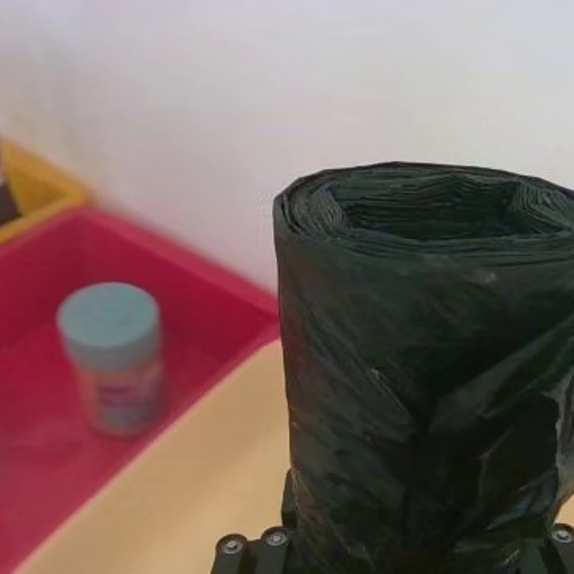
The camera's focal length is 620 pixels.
**gripper aperture needed for the grey-blue-lidded jar at (109, 320)?**
The grey-blue-lidded jar at (109, 320) is approximately 0.043 metres in width.

**Estimate the camera's range to the grey-blue-lidded jar at (109, 320).**
The z-distance from the camera to the grey-blue-lidded jar at (109, 320) is 0.318 metres.

**How long is the grey-blue-lidded jar at (109, 320)?**
The estimate for the length of the grey-blue-lidded jar at (109, 320) is 0.089 metres.

